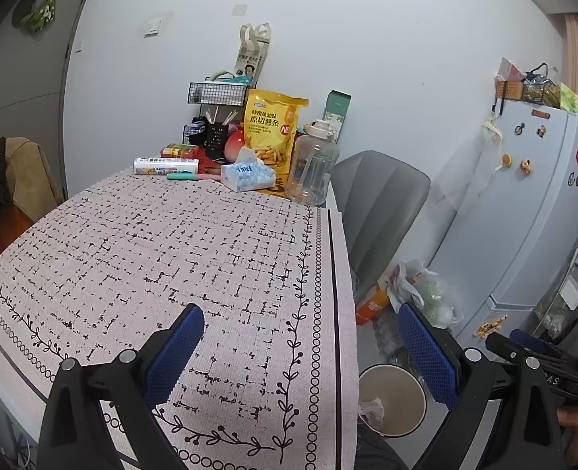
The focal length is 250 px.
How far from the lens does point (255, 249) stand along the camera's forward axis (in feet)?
1.438

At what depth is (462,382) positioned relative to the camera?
0.181 ft

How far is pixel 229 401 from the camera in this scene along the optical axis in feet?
0.663

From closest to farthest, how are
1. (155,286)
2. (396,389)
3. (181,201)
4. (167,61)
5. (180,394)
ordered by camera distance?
(180,394)
(155,286)
(181,201)
(396,389)
(167,61)

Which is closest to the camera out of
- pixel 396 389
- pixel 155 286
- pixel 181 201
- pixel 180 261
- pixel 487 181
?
pixel 155 286

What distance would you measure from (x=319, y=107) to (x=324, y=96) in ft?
0.190

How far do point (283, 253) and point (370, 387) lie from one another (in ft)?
1.910

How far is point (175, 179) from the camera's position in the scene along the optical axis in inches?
24.39

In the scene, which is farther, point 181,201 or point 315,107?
point 315,107

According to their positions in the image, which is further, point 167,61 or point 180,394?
point 167,61

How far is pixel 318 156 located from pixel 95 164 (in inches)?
58.46

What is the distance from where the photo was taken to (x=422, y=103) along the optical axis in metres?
0.866

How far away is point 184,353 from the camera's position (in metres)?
0.091

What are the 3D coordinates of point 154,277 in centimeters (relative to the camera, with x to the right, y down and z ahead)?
(-19.9, 6.3, 32.0)

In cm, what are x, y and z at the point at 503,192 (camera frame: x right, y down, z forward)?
(91.3, -18.7, 72.9)

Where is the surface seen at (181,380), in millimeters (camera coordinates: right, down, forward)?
(-115, 152, 207)

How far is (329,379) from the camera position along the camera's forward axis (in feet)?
0.816

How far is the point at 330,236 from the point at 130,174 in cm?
59.8

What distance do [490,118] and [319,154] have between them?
990 mm

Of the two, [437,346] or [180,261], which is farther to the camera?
[180,261]

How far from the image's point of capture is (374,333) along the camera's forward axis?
123.6cm

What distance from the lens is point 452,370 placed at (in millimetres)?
60

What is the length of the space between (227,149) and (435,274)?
1064mm
